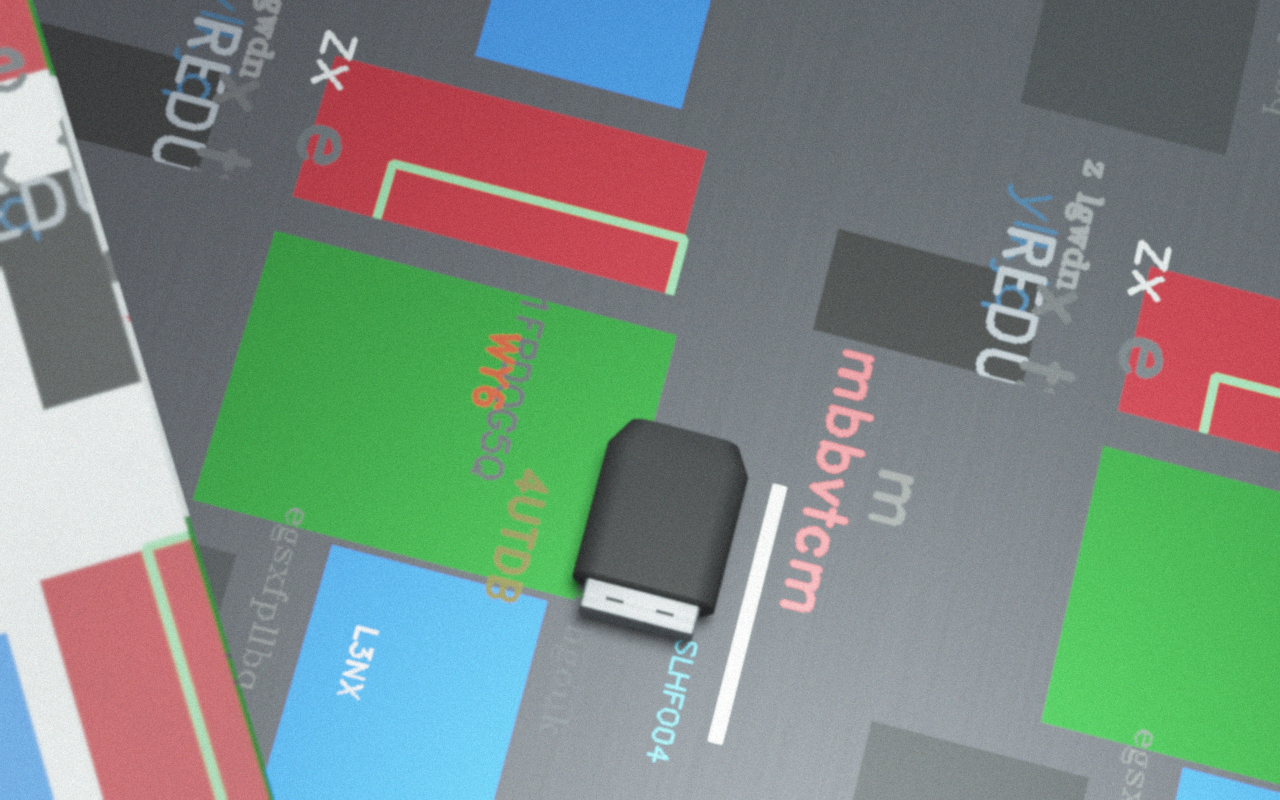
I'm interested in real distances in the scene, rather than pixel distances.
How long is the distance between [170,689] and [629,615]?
0.315 metres

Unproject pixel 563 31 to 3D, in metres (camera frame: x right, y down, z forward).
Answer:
(-0.017, -0.083, 0.823)

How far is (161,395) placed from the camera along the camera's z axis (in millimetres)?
791

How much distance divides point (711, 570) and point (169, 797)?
1.064 feet

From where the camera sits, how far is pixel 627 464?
77.9cm

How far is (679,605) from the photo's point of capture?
2.536ft

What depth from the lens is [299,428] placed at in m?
0.791

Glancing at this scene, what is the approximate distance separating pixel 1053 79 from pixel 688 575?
0.148 meters

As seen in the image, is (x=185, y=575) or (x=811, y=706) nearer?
(x=185, y=575)

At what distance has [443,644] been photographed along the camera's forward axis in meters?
0.778

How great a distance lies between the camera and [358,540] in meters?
0.784

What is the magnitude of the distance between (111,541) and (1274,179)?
41.7cm

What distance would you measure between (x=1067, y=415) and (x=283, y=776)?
7.43 inches

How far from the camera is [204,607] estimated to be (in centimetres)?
46.6

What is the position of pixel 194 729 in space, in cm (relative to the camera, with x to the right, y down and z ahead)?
(-5.6, 4.2, 46.1)

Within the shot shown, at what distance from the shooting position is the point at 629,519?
77.5cm

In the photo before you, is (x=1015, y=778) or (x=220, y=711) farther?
(x=1015, y=778)

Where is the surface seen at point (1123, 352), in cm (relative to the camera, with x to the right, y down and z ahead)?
(10.7, -1.1, 80.7)

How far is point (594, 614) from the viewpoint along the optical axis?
0.776 m

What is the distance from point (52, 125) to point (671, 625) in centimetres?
31.1
